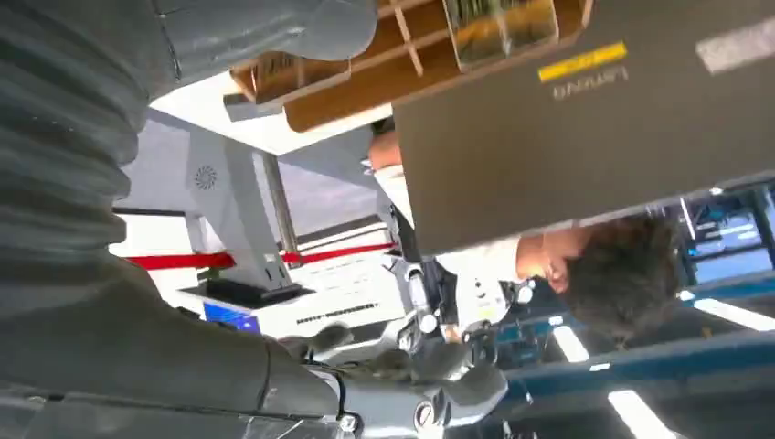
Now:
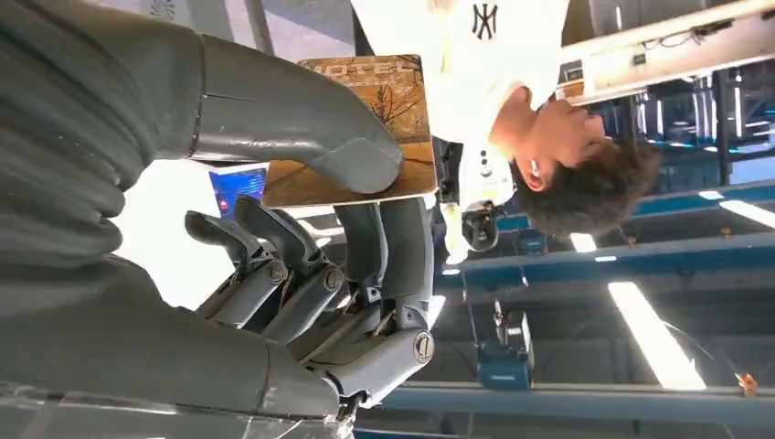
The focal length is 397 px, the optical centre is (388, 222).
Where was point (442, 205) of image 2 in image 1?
[443, 327]
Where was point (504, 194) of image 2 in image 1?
[499, 313]
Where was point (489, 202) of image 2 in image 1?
[486, 322]
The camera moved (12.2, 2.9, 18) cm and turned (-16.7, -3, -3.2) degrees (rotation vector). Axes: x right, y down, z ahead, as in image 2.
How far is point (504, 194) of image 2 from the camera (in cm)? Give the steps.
Match in image 1: (499, 313)
Lens distortion: small
Without the rotation = (499, 313) rotated by (16.7, 3, 3.2) degrees = (517, 203)
Disparity in x = 517 - 504 = 13 px
Pixels from centre = 517 - 388 = 129 px
Depth = (focal length · move right - pixels from centre · move ahead) / disparity = (397 · 12.2 - 129 · 18) / 13 = (4843.4 - 2322) / 13 = 2521.4 / 13 = 194.0 cm
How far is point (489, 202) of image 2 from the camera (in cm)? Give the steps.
Match in image 1: (486, 322)
Lens distortion: small
Without the rotation = (486, 322) rotated by (16.7, 3, 3.2) degrees = (503, 211)
Disparity in x = 503 - 489 = 14 px
Pixels from centre = 503 - 388 = 115 px
Depth = (focal length · move right - pixels from centre · move ahead) / disparity = (397 · 12.2 - 115 · 18) / 14 = (4843.4 - 2070) / 14 = 2773.4 / 14 = 198.1 cm
